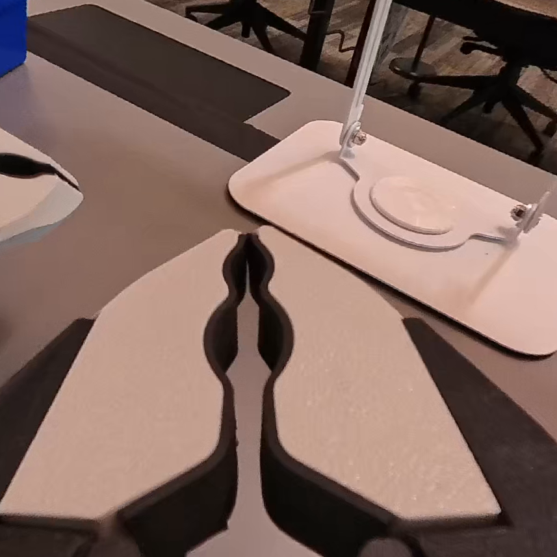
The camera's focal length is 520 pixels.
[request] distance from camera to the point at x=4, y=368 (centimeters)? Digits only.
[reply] 22.0
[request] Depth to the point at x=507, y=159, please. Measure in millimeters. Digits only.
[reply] 480
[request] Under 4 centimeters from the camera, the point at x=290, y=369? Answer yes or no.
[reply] no
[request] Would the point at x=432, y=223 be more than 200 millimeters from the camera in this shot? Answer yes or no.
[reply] yes
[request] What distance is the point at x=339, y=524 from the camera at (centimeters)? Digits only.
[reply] 6.9
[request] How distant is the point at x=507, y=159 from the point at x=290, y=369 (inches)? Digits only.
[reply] 18.1
